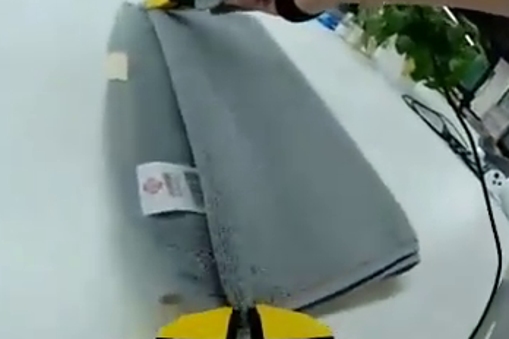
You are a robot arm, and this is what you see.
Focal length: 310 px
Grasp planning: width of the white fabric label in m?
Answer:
about 0.031 m
